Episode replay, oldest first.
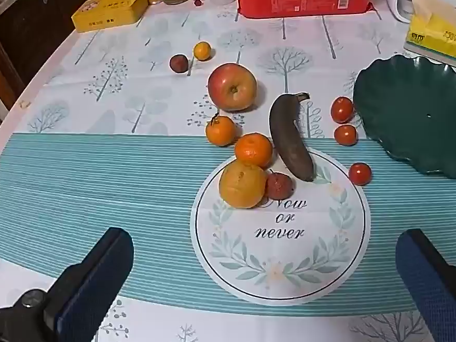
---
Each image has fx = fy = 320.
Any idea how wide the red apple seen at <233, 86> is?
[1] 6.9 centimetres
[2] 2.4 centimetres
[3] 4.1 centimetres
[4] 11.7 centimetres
1

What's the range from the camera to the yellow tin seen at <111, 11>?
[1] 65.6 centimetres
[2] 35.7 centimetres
1

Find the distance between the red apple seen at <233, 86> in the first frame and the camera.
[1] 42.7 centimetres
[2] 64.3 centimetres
1

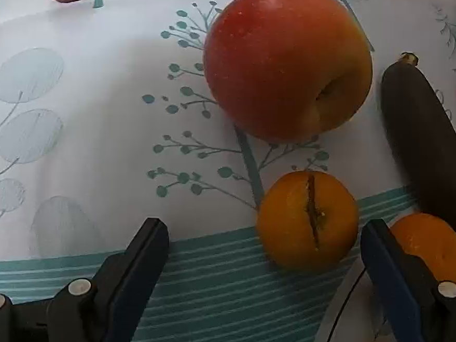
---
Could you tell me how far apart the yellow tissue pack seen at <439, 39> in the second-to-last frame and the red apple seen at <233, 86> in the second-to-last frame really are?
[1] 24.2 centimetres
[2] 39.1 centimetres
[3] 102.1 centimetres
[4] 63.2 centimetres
2

